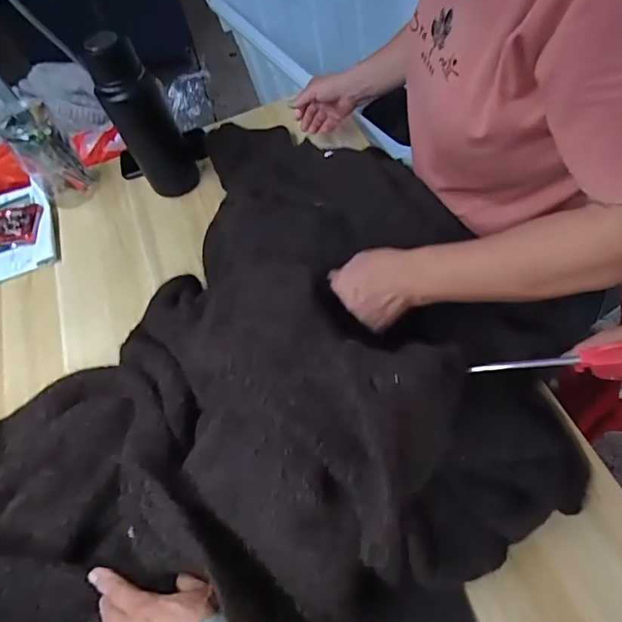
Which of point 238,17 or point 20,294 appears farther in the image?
point 238,17

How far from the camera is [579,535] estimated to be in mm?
446

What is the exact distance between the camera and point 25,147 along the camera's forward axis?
2.465 feet

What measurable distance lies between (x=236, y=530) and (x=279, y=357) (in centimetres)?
15.0

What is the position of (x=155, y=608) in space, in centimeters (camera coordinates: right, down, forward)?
(-12.7, 24.7, 40.9)

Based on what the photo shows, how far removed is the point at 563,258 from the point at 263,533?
339 millimetres

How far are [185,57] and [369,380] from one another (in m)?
2.266

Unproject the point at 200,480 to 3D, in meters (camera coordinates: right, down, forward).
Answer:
(-0.094, 0.148, 0.426)

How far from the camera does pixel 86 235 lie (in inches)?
32.14

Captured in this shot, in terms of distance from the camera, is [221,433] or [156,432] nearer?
[221,433]

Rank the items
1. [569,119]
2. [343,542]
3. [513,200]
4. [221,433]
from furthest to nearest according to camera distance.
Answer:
1. [513,200]
2. [221,433]
3. [343,542]
4. [569,119]

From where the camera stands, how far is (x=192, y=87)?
0.915m

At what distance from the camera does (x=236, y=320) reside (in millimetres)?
440

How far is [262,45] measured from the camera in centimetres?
111.0

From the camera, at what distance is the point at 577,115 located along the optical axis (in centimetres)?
32.7

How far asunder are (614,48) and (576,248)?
0.469 ft

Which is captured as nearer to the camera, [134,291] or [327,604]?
[327,604]

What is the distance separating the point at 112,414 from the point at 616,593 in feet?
1.844

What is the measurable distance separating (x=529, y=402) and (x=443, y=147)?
0.275 m

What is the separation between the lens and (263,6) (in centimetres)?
131.8

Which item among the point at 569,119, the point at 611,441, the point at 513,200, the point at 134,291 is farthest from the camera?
the point at 611,441

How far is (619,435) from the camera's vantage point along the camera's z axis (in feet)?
3.619

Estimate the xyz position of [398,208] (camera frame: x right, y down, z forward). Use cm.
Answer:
(10.3, -11.8, 53.9)
